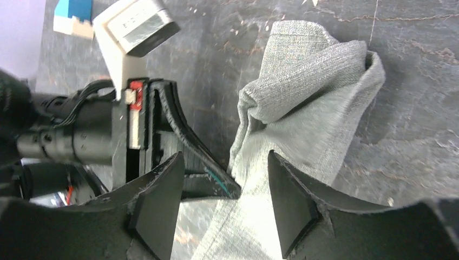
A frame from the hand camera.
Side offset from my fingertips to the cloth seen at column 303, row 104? 2.2 inches right
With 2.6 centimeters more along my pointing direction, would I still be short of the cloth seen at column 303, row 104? Yes
